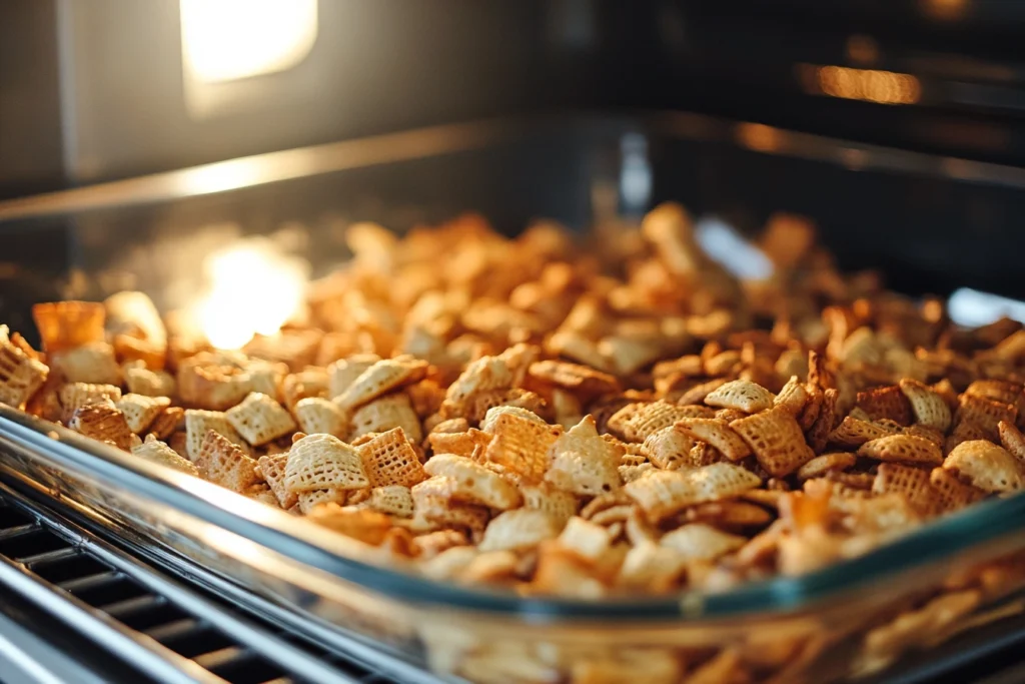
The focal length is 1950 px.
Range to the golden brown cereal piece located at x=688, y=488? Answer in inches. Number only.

15.4

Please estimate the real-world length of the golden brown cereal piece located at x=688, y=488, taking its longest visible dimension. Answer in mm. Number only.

26

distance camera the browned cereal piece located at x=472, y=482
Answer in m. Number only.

0.400

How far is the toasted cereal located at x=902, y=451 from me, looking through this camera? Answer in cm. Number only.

41.6

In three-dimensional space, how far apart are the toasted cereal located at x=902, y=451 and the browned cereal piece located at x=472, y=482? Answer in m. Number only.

0.093

